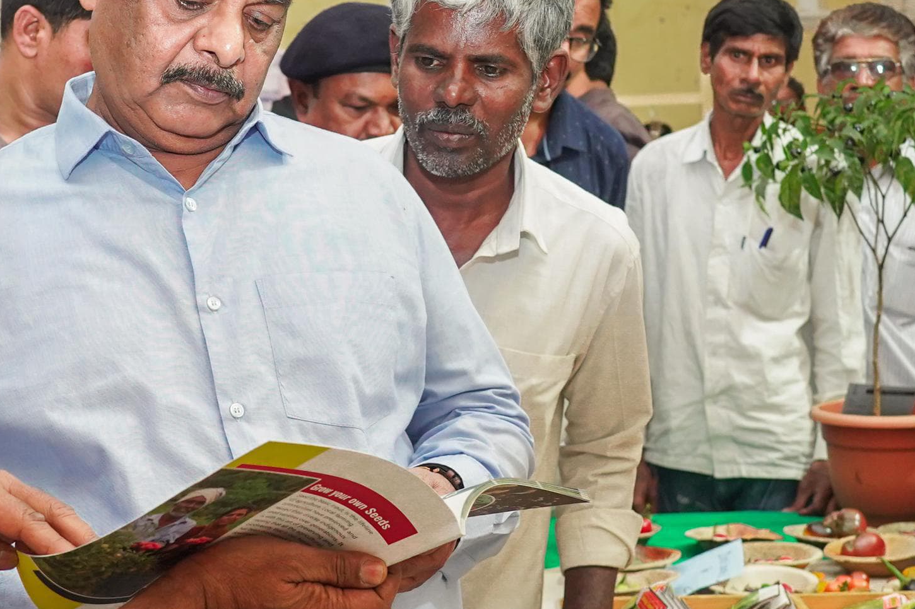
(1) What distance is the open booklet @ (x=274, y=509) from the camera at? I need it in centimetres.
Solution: 120.3 centimetres, roughly.
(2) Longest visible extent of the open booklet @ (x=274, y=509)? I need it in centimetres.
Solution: around 35.2 centimetres
